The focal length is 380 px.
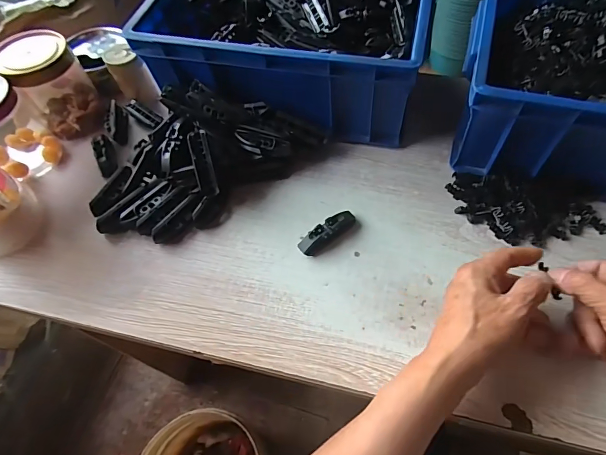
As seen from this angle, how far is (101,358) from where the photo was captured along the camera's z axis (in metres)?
1.11

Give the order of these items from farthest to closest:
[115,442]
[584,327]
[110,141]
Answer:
[115,442]
[110,141]
[584,327]

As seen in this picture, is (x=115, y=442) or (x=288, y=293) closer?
(x=288, y=293)

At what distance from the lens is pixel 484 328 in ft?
0.91

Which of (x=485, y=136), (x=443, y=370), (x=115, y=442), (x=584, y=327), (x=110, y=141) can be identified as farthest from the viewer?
(x=115, y=442)

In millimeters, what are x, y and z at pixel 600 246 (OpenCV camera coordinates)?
(324, 21, 393)

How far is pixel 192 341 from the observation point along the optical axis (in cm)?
38.3

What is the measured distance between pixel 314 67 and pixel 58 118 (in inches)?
14.91

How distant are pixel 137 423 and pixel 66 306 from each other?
32.01 inches

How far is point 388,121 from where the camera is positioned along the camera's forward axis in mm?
458

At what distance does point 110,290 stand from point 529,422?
0.43 meters

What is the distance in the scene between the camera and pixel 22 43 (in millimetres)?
492

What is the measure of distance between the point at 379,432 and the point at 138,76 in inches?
21.11

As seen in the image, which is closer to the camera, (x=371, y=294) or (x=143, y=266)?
(x=371, y=294)

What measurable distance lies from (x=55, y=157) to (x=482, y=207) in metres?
0.55

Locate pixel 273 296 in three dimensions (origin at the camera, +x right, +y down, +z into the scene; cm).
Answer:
(-3.0, 7.2, 40.1)

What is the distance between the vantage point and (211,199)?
1.473ft

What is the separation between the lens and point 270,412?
1.05 meters

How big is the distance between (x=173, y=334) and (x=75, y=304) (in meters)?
0.12

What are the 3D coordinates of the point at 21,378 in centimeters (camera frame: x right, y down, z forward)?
(-73.1, 39.5, 103.7)

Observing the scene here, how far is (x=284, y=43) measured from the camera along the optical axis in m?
0.46

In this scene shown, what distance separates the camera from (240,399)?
1.07 m

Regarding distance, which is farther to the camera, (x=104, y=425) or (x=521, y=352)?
(x=104, y=425)
